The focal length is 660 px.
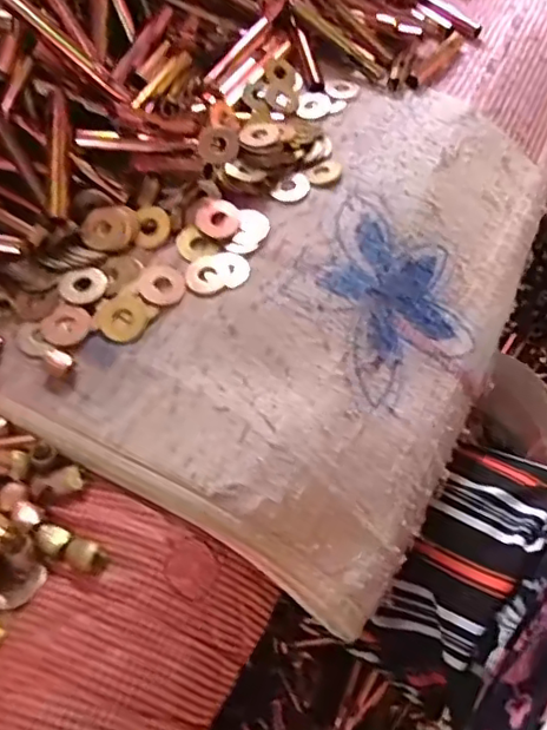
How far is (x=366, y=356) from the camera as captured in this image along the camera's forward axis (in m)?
0.362

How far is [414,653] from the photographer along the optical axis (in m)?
0.388

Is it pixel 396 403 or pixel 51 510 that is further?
pixel 396 403

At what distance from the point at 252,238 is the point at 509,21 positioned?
1.090ft

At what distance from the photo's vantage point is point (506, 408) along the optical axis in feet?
2.536

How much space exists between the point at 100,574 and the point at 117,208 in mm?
203

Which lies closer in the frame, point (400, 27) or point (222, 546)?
point (222, 546)

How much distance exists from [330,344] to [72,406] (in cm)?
13.4

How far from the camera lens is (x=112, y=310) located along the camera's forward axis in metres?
0.362

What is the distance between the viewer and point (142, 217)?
389mm

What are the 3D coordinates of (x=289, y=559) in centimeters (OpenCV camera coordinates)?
(0.8, 9.0, 31.6)

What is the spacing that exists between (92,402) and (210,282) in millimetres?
90

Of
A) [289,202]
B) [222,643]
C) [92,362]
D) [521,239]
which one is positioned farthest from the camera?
[521,239]

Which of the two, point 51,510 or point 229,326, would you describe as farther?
point 229,326

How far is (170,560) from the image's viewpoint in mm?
301

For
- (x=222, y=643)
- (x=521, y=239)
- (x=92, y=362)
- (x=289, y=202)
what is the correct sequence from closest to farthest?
(x=222, y=643) → (x=92, y=362) → (x=289, y=202) → (x=521, y=239)

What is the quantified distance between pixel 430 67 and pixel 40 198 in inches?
11.67

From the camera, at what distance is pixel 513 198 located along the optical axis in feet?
1.466

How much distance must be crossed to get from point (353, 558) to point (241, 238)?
18.8 cm

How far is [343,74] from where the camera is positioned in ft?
1.522

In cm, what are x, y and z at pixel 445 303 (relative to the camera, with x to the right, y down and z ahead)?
(10.5, -3.8, 39.4)

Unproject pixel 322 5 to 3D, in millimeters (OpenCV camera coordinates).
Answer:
(36, -264, 471)

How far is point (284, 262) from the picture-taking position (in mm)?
380
